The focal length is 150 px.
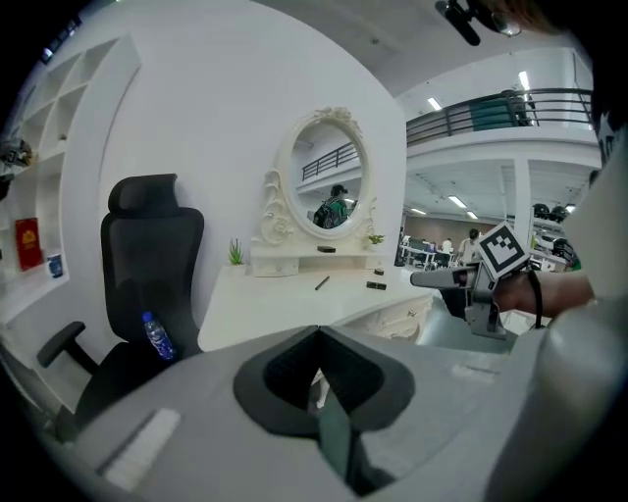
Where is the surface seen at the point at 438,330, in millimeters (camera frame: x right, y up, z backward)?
(1427, -912, -1309)

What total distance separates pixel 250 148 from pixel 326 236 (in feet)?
1.770

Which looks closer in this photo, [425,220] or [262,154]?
[262,154]

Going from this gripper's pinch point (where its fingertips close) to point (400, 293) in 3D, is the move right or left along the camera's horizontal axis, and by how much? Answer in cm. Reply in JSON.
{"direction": "right", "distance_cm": 31.0}

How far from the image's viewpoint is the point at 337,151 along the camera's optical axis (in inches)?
27.71

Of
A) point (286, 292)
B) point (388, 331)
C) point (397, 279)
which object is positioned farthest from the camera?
point (397, 279)

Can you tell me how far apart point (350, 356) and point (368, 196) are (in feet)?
2.833

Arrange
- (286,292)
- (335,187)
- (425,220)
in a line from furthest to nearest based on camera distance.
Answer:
(425,220)
(335,187)
(286,292)

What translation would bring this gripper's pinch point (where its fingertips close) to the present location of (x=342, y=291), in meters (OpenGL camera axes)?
(0.084, -0.077, -0.370)

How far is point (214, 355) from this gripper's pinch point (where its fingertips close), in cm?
7.9

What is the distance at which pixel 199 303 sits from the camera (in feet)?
1.854

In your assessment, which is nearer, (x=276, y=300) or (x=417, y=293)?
(x=276, y=300)

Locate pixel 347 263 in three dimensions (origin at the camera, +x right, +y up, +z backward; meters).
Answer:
(0.184, -0.060, -0.825)

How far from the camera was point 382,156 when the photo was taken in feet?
2.641

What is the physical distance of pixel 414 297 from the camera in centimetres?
50.1

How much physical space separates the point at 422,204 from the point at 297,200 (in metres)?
5.207

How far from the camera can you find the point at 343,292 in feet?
1.547

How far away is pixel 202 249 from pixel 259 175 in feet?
1.338

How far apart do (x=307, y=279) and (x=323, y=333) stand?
0.459 metres

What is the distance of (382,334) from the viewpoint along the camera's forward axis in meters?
0.486

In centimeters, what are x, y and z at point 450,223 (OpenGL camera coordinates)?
(445.5, 98.2, -381.6)

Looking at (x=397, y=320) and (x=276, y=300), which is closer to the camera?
(x=276, y=300)

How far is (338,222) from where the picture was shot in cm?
79.6

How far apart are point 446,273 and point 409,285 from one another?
0.453 metres

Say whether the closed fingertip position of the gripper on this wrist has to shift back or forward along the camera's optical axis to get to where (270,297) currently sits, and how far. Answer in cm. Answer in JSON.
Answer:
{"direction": "forward", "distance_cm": 28.2}

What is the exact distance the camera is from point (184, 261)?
43.6cm

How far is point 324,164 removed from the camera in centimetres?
69.5
